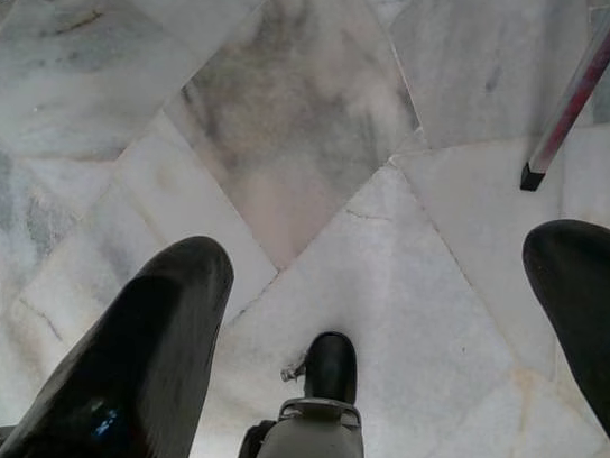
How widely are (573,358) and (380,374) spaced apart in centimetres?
58.2

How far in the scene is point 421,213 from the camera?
64.2 cm

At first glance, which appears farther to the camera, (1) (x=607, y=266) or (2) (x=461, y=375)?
(2) (x=461, y=375)

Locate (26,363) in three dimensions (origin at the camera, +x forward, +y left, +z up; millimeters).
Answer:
(703, 435, -209)

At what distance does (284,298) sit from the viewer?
25.89 inches

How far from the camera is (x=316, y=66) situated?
2.196ft

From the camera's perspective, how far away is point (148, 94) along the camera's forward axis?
2.288 feet

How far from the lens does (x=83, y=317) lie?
69.1cm

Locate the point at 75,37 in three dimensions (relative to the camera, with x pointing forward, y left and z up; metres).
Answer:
(0.721, 0.365, 0.304)

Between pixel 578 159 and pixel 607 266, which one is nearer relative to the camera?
pixel 607 266

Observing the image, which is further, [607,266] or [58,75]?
[58,75]

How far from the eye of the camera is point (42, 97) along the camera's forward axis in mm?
721

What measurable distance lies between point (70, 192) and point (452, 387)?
0.640 meters

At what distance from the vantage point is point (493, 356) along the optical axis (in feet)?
2.042

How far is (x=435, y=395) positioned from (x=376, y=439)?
0.104 meters

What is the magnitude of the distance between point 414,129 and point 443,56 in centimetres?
11.3

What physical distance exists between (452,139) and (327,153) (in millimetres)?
177

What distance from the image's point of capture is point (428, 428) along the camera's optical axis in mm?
628

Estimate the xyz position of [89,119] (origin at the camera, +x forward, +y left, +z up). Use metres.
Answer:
(0.707, 0.337, 0.171)

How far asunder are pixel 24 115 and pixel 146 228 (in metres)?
0.278

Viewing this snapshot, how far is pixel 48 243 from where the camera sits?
2.307 ft
